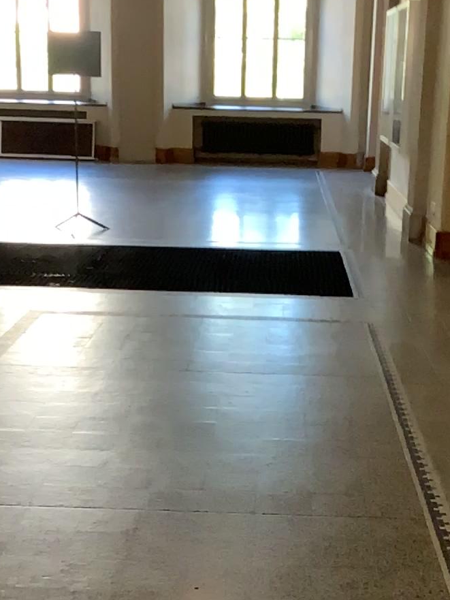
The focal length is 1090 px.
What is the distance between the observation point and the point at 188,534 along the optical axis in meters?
3.63

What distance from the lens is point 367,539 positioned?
360cm

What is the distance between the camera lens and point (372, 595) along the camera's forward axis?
3202mm

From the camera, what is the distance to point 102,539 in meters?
3.57

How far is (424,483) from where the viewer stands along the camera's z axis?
407cm

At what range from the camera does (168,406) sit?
4.80 m
